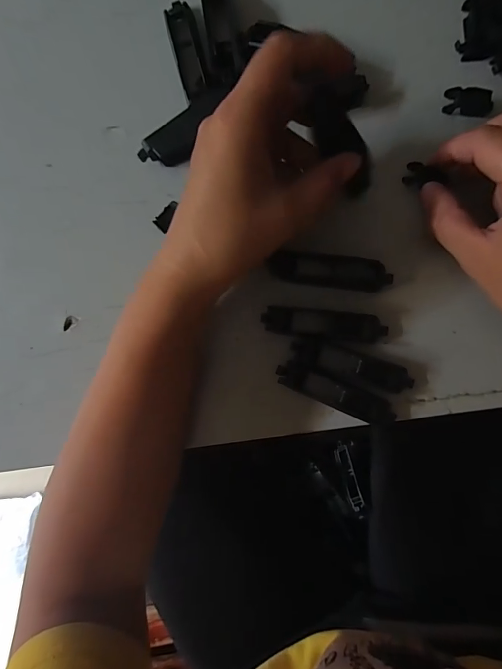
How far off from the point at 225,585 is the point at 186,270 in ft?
1.197

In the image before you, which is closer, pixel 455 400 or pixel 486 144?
pixel 486 144

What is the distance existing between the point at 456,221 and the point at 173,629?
436mm

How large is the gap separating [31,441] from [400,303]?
0.861 ft

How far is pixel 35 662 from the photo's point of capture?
182 mm

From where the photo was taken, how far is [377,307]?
245 millimetres

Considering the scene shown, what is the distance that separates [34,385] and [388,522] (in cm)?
34.0

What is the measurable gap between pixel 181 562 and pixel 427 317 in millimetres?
340

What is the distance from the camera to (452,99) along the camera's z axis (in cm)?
24.1

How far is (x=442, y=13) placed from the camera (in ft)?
0.813

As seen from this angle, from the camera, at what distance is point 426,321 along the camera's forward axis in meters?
0.244

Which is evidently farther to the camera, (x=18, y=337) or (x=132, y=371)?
(x=18, y=337)

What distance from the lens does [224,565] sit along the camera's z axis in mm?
411

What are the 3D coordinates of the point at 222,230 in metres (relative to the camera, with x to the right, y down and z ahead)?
(-0.013, -0.048, 0.181)

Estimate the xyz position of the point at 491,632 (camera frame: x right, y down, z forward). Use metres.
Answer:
(0.203, 0.251, 0.330)

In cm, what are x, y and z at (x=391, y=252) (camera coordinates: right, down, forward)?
(8.7, -5.1, 24.4)

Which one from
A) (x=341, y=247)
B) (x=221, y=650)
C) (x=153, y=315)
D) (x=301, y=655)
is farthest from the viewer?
(x=221, y=650)

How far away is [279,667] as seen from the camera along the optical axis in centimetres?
28.9

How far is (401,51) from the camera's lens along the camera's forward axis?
248mm

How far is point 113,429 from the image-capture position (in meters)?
0.199

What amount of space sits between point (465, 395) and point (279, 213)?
0.529 ft

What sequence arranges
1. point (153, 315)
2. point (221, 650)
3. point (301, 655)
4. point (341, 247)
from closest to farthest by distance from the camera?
point (153, 315)
point (341, 247)
point (301, 655)
point (221, 650)
